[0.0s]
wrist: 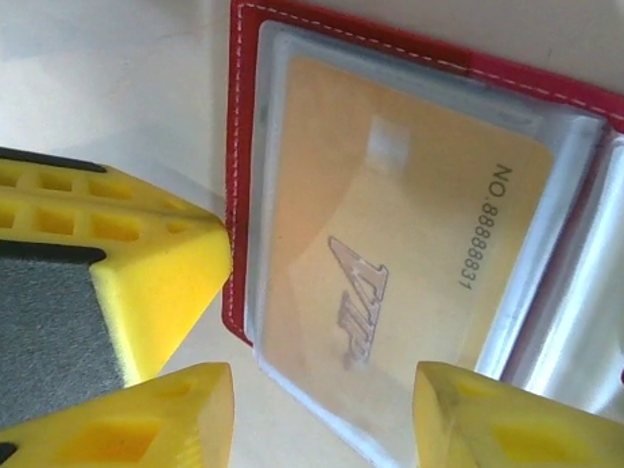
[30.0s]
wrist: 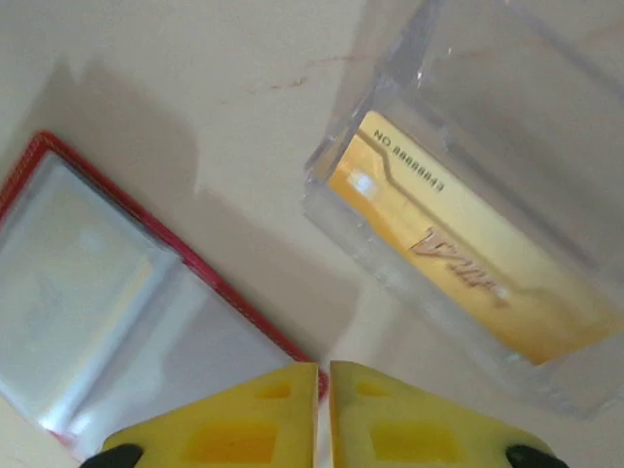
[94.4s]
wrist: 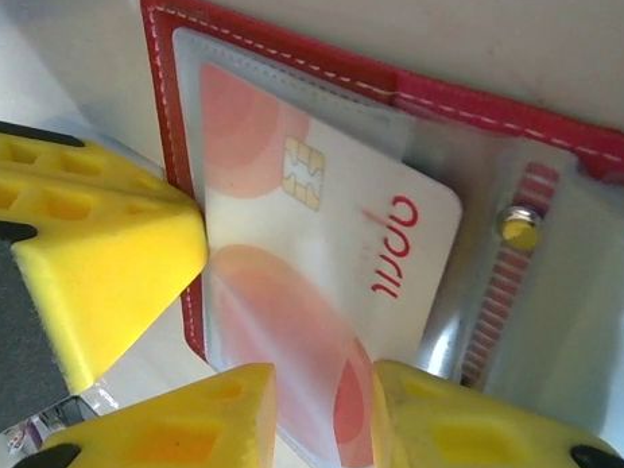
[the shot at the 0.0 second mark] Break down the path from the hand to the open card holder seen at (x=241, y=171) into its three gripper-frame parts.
21 millimetres to the left / 17 millimetres up / 57 millimetres forward
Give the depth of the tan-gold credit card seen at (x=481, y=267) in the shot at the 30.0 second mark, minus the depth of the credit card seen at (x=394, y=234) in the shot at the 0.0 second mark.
45 millimetres
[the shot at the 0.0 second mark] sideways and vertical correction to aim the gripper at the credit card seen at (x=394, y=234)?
14 millimetres to the right / 19 millimetres up
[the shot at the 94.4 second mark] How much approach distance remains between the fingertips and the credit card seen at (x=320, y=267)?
11 millimetres
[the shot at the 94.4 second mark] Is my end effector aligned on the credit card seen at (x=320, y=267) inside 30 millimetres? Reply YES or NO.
YES
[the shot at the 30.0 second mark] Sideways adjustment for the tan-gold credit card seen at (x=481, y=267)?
45 millimetres to the right
